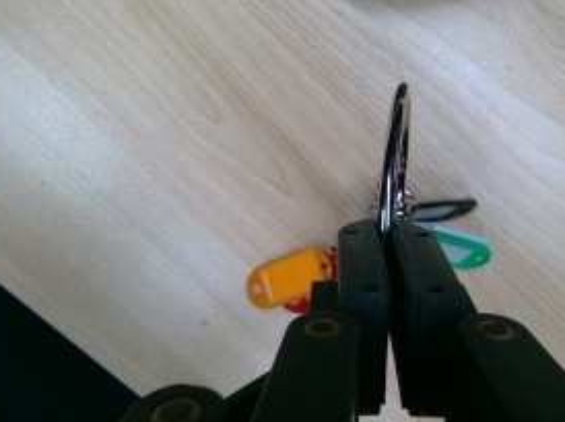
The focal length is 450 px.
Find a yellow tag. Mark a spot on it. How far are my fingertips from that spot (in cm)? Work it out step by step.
Where the fingertips would meet: pixel (380, 277), depth ~ 11.2 cm
Yellow tag: pixel (281, 278), depth ~ 21.5 cm
Ahead = object depth - fingertip depth = 21.5 - 11.2 = 10.3 cm
Right of the fingertips ~ -3.9 cm
Down from the fingertips ~ 0.8 cm
Distance = sqrt(ahead**2 + right**2 + down**2) = sqrt(10.3**2 + (-3.9)**2 + 0.8**2) = 11.0 cm
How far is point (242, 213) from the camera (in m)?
0.226
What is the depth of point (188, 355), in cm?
23.4
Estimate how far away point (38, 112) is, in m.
0.209
